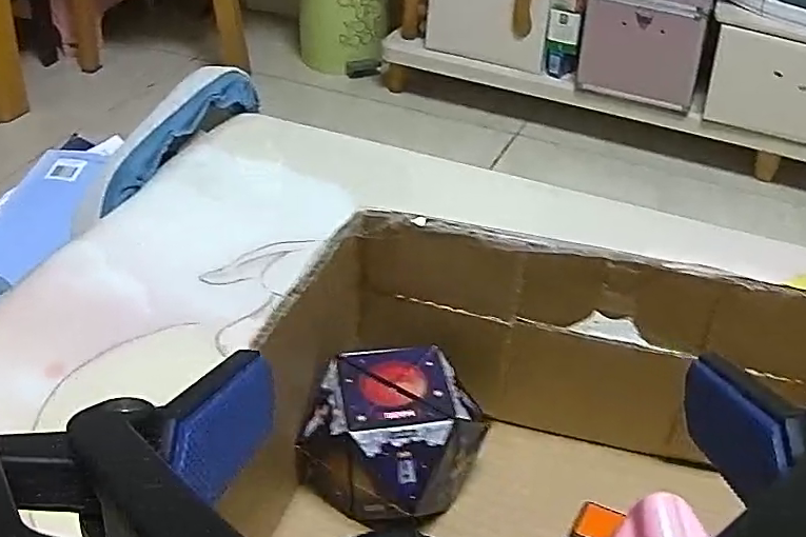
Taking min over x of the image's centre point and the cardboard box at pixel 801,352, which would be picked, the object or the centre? The centre.
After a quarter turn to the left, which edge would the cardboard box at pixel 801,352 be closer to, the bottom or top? Top.
